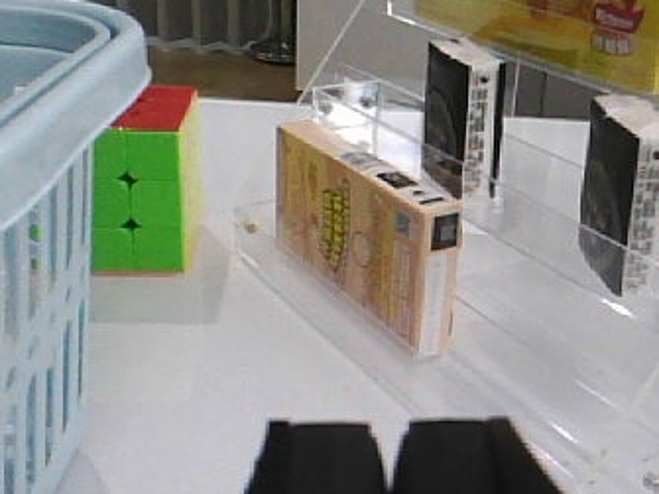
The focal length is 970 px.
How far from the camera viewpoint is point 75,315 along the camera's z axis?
1.252 feet

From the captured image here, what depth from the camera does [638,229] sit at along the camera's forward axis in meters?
0.397

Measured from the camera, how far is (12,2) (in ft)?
1.282

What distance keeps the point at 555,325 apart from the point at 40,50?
0.314 meters

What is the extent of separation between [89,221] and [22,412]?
0.077 m

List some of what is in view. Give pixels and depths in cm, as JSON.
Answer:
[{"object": "colour cube", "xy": [144, 174], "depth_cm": 55.7}, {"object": "orange carton", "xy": [366, 229], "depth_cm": 51.2}, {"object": "tissue", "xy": [634, 193], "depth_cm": 39.0}]

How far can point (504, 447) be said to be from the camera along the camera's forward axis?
106mm

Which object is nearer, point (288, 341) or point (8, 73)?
point (8, 73)

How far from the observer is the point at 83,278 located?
38.7 cm

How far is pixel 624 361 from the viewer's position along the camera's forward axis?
51.5 centimetres

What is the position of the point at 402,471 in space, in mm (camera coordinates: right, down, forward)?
(8, 24, 103)

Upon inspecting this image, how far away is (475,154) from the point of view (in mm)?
499

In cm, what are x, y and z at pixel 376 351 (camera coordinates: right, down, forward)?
(2.5, 5.5, 51.4)

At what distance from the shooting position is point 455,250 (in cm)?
48.1

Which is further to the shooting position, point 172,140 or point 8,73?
point 172,140

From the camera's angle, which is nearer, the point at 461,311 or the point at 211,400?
the point at 211,400

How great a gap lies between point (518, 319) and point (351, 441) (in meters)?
0.455

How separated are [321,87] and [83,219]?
0.274 metres
